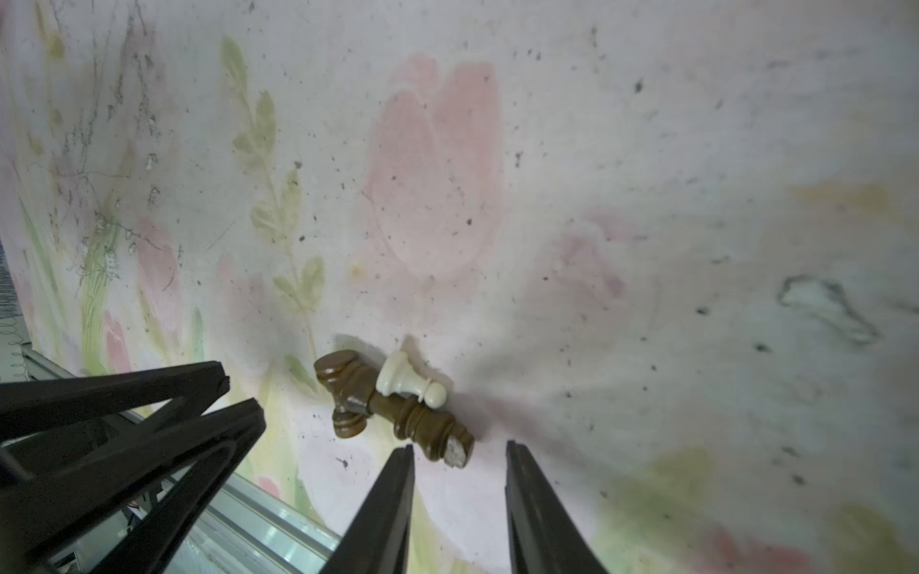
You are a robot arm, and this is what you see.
Q: What's the along-axis gap between the gripper tips and the white pawn, in millimetres? A rough figure will do. Don't use digits.
A: Twenty-four millimetres
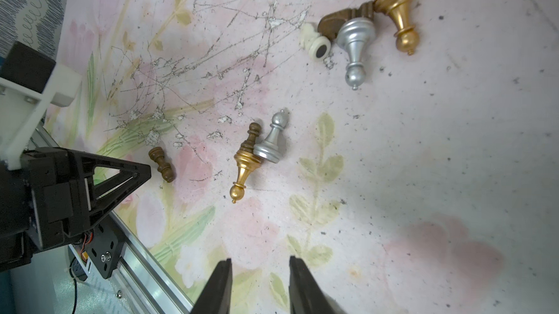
Q: What's the along-axis gap between the gripper tips and the silver pawn at <265, 149>, in millimetres? A rough figure will do. Don't use digits.
A: Eighty-nine millimetres
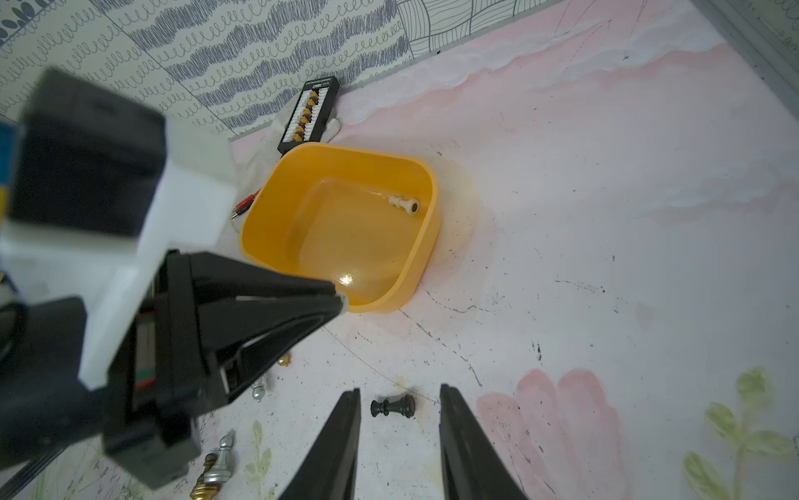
Q: What's the along-axis gap between the gripper tips and the orange storage box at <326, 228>, in millimetres? A rough figure will do. Don't use digits.
A: Two hundred ninety-three millimetres
